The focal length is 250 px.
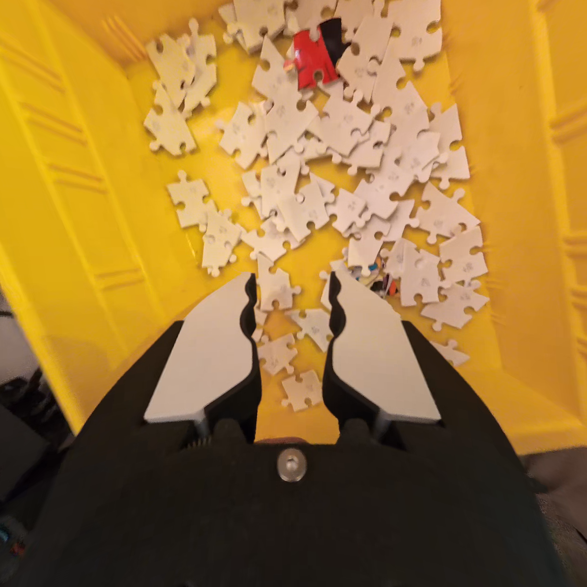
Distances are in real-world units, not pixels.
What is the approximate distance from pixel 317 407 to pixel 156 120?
0.737 feet

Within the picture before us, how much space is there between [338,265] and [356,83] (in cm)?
10.2

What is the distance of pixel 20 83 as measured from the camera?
0.098 m

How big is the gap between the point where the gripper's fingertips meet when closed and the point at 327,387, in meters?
0.080

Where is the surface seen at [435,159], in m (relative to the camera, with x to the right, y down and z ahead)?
(0.081, -0.076, 0.140)

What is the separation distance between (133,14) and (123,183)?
0.295 feet

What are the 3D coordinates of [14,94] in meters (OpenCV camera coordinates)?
(-0.108, -0.077, 0.095)

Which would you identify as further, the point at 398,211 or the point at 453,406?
the point at 398,211

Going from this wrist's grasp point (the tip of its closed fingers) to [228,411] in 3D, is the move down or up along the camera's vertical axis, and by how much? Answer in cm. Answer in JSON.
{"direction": "down", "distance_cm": 4.3}

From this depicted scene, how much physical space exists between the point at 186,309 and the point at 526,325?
0.197m

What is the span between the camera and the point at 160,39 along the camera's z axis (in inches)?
5.80

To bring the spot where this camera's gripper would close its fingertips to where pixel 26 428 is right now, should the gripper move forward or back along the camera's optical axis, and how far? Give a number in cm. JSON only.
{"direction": "forward", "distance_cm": 7.0}

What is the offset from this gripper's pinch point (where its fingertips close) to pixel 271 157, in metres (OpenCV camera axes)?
(-0.014, -0.073, 0.008)

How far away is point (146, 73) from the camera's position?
15.4cm

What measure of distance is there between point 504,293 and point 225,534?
0.175 metres

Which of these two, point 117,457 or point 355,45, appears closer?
point 117,457

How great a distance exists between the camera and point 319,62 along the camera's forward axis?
0.448ft

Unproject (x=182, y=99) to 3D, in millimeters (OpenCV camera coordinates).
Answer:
(-67, -118, 150)

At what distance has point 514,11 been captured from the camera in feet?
0.320

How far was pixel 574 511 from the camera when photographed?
22.4 cm

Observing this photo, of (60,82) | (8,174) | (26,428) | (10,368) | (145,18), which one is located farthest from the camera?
(10,368)

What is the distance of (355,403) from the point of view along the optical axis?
0.215 feet

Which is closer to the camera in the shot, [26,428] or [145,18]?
[145,18]

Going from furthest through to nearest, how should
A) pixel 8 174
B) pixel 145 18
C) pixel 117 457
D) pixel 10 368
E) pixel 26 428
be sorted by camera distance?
pixel 10 368 → pixel 26 428 → pixel 145 18 → pixel 8 174 → pixel 117 457

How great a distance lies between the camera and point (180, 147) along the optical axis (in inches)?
6.29

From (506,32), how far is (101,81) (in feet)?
0.648

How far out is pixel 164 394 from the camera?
2.60 inches
